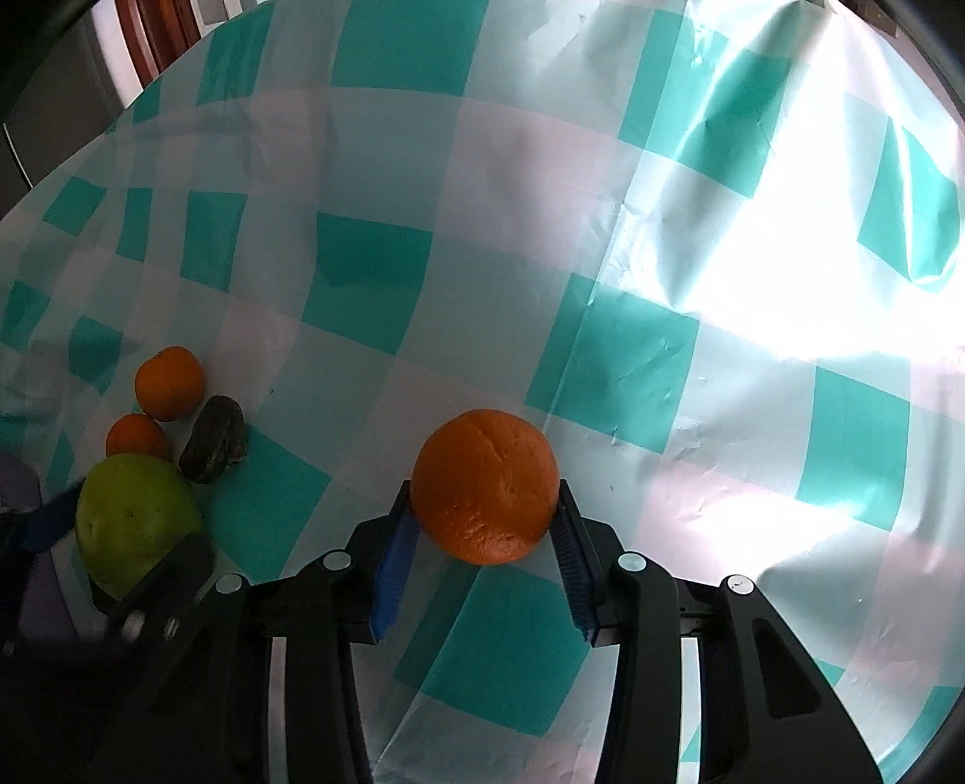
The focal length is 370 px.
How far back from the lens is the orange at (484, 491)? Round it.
9 cm.
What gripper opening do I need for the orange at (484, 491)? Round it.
4 cm.
